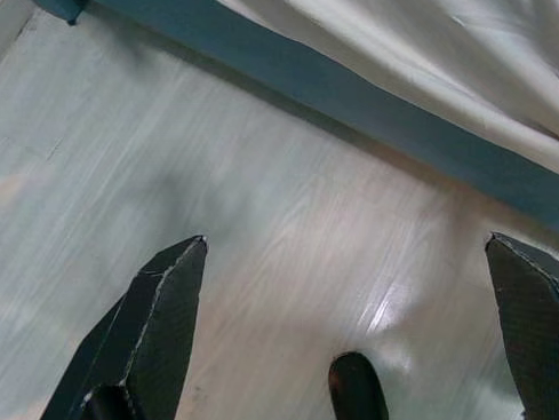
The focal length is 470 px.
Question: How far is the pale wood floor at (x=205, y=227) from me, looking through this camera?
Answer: That's 0.691 meters.

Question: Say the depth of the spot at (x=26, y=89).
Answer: Depth: 0.753 meters.

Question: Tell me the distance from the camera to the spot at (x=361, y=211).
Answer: The depth is 0.678 meters.

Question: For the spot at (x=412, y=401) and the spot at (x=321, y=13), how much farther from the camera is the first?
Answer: by 0.303 meters

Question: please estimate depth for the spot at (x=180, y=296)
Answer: Close to 0.095 meters.

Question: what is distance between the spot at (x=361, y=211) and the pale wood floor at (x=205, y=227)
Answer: Somewhere around 0.234 meters.

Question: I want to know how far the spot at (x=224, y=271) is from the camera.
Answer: The spot at (x=224, y=271) sits about 0.680 meters away.

